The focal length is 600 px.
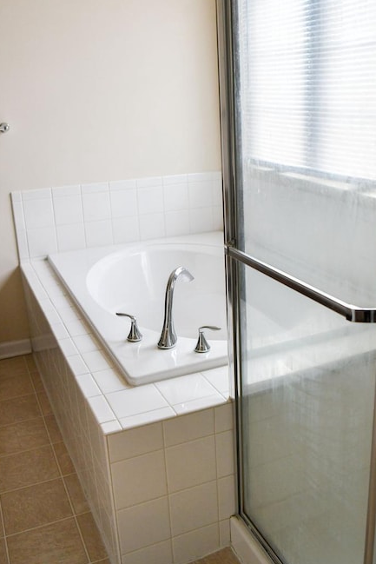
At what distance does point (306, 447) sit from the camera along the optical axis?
1373 mm

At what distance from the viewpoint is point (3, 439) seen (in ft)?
8.03

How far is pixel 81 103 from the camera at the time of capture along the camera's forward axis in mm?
2948

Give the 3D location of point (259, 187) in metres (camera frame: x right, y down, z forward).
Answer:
(0.16, -0.22, 1.38)

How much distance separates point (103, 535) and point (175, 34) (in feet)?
7.72

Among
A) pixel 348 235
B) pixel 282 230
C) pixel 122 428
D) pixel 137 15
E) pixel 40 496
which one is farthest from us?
pixel 137 15

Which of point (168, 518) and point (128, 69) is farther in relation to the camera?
point (128, 69)

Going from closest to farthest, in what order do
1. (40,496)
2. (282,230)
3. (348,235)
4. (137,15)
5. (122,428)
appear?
(348,235), (282,230), (122,428), (40,496), (137,15)

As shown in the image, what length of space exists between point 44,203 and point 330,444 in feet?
7.06

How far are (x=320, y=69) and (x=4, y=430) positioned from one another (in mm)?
1998

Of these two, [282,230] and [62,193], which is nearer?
[282,230]

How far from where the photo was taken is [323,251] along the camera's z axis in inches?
46.2

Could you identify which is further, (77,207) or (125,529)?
(77,207)

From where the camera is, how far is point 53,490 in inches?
83.9

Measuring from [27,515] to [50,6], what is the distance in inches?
86.4

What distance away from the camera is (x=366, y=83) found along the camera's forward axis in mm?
965

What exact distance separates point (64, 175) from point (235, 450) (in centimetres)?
182

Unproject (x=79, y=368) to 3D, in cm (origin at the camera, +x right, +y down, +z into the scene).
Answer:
(-34, 27, 194)

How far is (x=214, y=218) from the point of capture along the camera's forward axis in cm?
342

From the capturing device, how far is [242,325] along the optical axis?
62.5 inches

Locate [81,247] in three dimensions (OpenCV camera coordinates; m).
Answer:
(-0.56, -0.18, 3.17)

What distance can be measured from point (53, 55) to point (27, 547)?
212cm

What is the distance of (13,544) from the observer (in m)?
1.90
